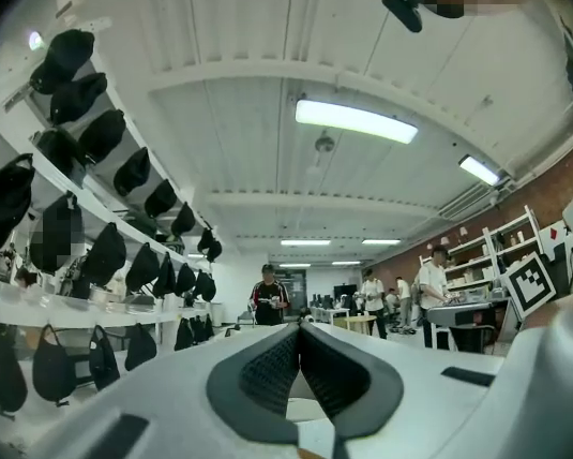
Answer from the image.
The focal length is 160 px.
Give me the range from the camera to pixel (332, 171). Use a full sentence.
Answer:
From the look of it, pixel (332, 171) is 7.5 feet from the camera.
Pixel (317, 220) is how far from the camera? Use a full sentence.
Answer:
The depth at pixel (317, 220) is 12.1 feet.
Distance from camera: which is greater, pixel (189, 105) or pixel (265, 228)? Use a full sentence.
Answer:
Of pixel (189, 105) and pixel (265, 228), the one with the larger depth is pixel (265, 228).
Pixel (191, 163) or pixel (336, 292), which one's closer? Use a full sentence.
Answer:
In the depth comparison of pixel (336, 292) and pixel (191, 163), the closer one is pixel (191, 163).
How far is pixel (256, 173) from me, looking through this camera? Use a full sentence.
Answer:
The z-distance from the camera to pixel (256, 173) is 7.7 feet.
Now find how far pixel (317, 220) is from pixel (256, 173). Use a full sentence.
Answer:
The 3D distance between pixel (256, 173) and pixel (317, 220) comes to 6.2 feet.
